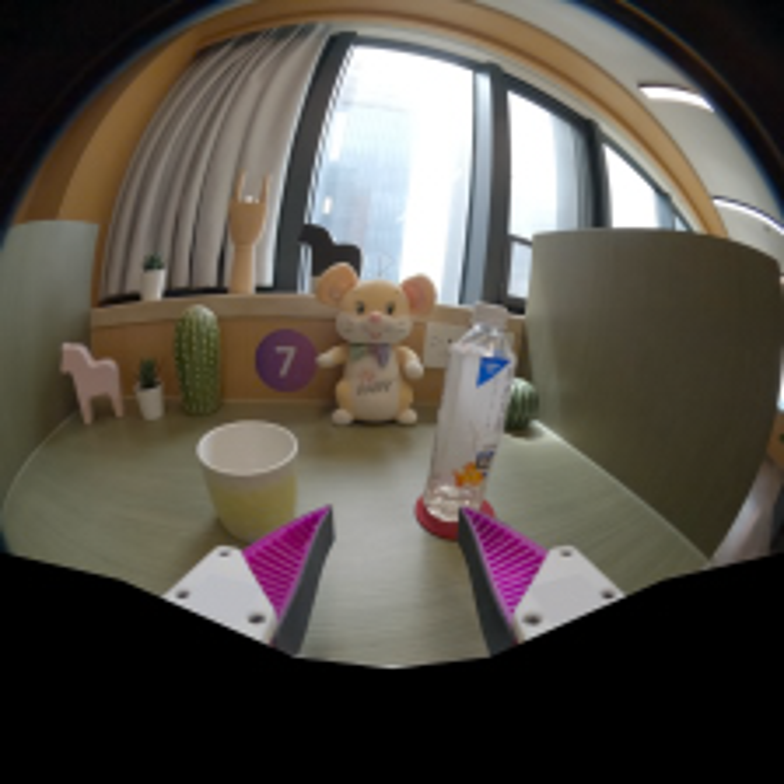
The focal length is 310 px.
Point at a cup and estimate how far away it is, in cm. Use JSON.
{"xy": [246, 505], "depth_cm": 21.3}
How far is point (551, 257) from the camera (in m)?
0.510
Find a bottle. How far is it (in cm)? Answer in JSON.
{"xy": [481, 369], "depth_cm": 23.9}
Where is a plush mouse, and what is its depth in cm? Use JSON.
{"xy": [372, 316], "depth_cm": 44.0}
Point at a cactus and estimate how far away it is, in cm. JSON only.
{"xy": [197, 337], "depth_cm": 41.0}
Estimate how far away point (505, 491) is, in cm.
35.4
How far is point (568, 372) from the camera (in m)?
0.495
